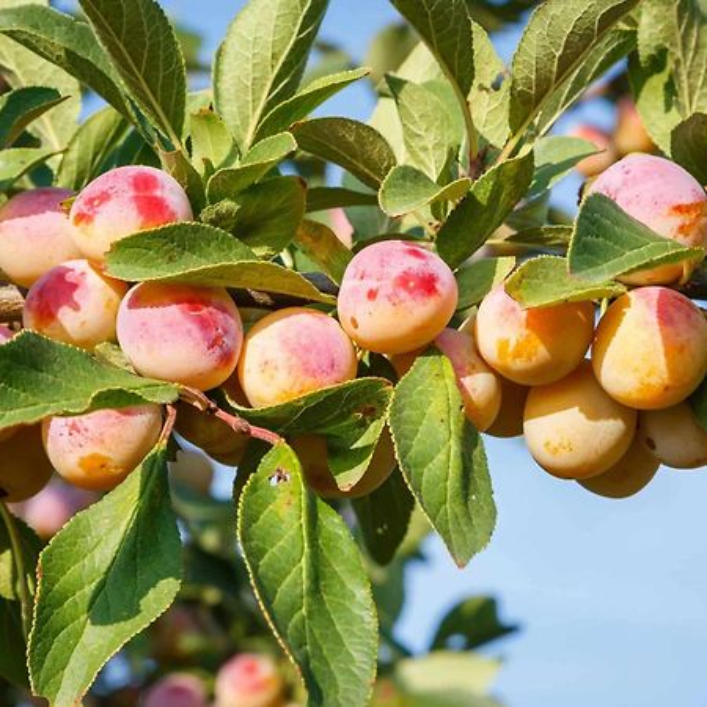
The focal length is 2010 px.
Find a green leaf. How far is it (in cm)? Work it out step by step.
Pixel: (203, 261)
Opposite edges: (113, 245), (332, 297)
Size in pixels = sqrt((332 - 113)^2 + (297 - 245)^2) = 225 px
True size ≈ 5.5 cm
Depth = focal length * true size / size in pixels = 2010 * 5.5 / 225 = 49.1 cm
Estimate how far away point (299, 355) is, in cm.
50.3
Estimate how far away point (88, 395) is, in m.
0.478
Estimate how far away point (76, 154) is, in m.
0.611
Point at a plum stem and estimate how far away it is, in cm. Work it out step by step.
Pixel: (228, 417)
Opposite edges: (181, 393), (278, 443)
Size in pixels = sqrt((278 - 181)^2 + (443 - 393)^2) = 109 px
True size ≈ 2.7 cm
Depth = focal length * true size / size in pixels = 2010 * 2.7 / 109 = 49.8 cm
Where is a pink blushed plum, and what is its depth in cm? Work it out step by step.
Pixel: (181, 333)
Opposite edges: (118, 315), (239, 351)
Size in pixels = sqrt((239 - 118)^2 + (351 - 315)^2) = 126 px
True size ≈ 3.1 cm
Depth = focal length * true size / size in pixels = 2010 * 3.1 / 126 = 49.5 cm
